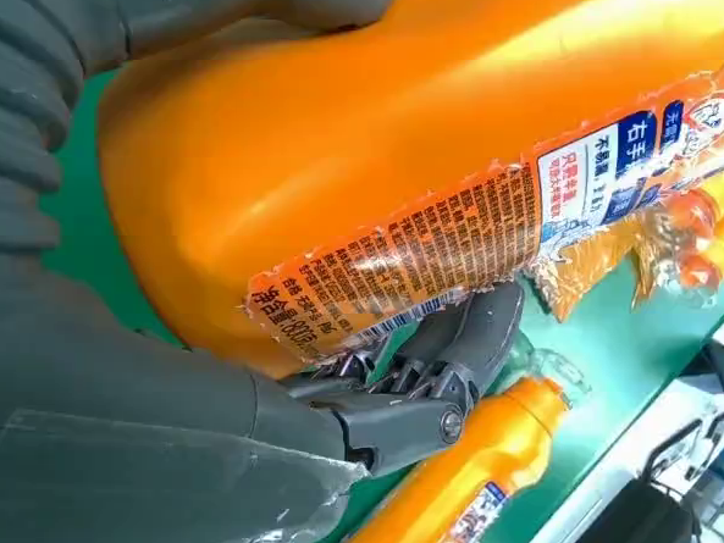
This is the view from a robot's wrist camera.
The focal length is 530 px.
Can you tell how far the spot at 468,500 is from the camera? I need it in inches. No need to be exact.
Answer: About 15 in from the camera.
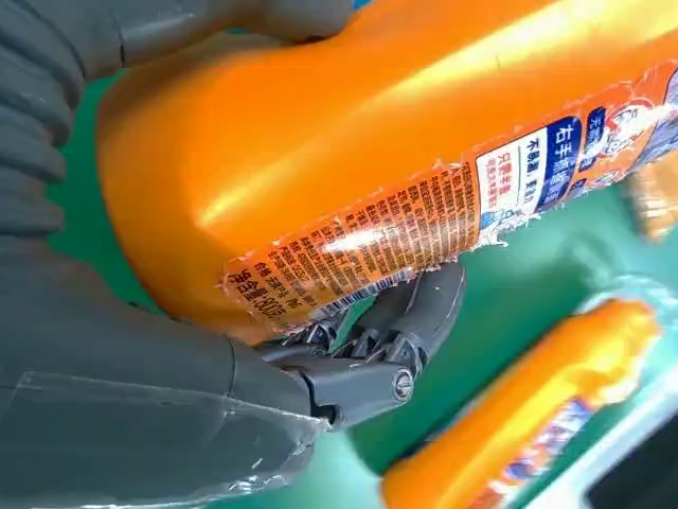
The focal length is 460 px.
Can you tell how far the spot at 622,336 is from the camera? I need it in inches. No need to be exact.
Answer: About 13 in from the camera.
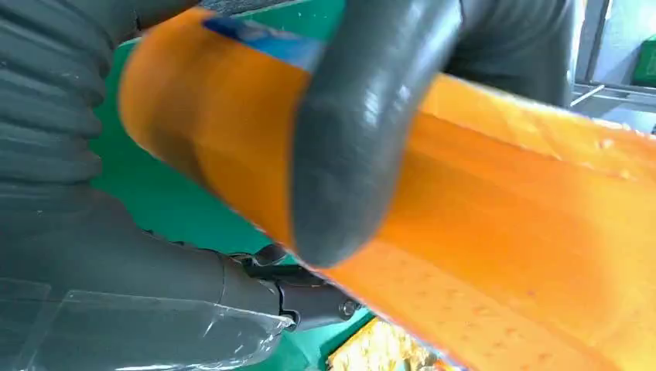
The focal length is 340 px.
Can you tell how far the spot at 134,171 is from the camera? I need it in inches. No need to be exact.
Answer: About 8 in from the camera.
